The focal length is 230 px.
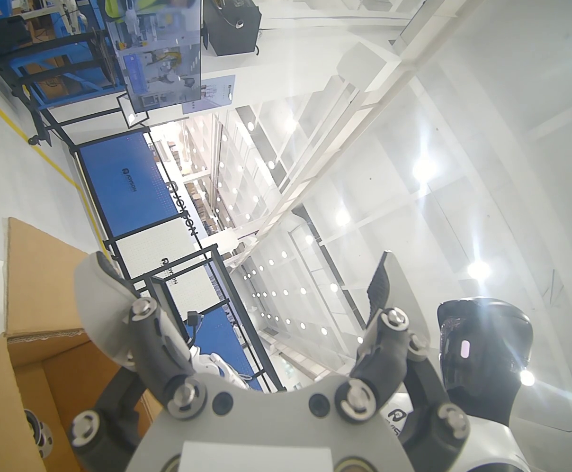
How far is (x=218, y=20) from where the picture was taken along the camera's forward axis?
2.586m

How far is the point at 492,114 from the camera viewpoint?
3.799m

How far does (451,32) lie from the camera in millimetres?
3796

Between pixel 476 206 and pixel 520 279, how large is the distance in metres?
1.476

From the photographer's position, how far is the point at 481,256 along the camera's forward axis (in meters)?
4.277

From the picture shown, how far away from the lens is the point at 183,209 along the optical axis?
123.52 inches

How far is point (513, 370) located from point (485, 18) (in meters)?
5.335

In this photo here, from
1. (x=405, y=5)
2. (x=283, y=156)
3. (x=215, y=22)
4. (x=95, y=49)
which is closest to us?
(x=95, y=49)

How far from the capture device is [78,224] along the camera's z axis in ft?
7.168

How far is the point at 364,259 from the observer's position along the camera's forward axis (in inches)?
219.63

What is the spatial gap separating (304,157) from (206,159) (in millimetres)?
2769

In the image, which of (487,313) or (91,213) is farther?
(91,213)

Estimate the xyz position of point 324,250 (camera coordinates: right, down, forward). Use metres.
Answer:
(1.046, 0.400, 6.324)

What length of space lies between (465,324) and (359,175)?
5.373 metres

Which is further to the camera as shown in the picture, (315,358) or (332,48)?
(315,358)

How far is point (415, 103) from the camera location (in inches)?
179.82

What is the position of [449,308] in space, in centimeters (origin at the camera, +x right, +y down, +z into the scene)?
(40.3, 17.7, 55.9)
